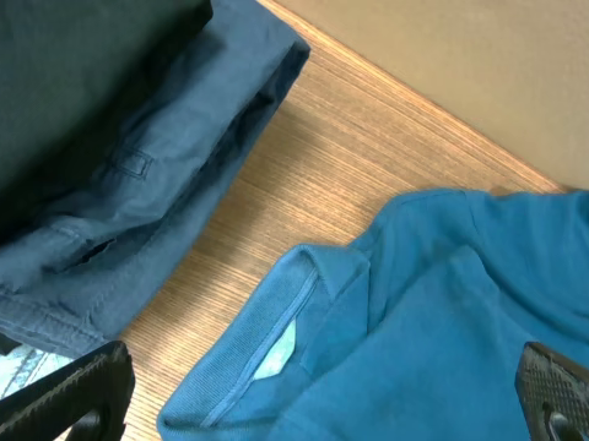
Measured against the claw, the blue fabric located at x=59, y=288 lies left.
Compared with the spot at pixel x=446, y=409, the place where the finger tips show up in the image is higher.
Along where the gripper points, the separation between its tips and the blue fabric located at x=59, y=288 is 9.7 cm.
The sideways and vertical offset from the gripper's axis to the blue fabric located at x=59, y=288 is 13.8 cm to the left and 4.9 cm down.
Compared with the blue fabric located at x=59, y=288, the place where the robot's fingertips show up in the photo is lower.
